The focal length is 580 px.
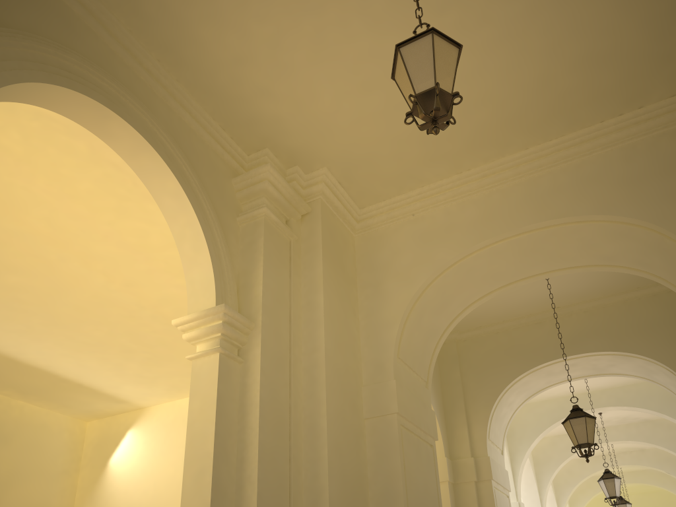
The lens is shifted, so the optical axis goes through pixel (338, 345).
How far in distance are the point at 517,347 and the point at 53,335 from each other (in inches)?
363

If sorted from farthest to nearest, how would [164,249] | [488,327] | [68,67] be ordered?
[488,327] → [164,249] → [68,67]

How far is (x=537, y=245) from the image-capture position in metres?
7.46

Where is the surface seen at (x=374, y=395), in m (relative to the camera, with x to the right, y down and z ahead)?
(0.46, 0.62, 7.19)

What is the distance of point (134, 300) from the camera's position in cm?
1046

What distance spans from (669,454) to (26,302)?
20.8 meters

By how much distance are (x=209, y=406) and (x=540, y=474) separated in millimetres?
15844

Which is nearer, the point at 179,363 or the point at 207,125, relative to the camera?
the point at 207,125

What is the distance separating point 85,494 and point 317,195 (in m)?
11.9

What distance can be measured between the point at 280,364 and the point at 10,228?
5088mm

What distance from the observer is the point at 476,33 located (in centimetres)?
578

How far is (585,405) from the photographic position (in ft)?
50.3

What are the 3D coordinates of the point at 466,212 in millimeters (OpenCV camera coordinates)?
(1685, -1752, 7585)

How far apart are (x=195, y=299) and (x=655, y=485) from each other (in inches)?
940

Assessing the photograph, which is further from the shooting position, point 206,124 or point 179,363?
point 179,363

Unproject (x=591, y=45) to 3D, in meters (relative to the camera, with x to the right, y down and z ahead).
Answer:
(2.61, -3.09, 5.96)

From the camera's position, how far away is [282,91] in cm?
634

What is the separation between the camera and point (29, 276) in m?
9.66

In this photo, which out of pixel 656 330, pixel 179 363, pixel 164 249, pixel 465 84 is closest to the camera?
pixel 465 84

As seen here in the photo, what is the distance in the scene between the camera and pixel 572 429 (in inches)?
339

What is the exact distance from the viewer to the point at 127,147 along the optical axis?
5.64 meters

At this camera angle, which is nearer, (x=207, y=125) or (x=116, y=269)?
(x=207, y=125)

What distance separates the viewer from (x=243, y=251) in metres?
6.71
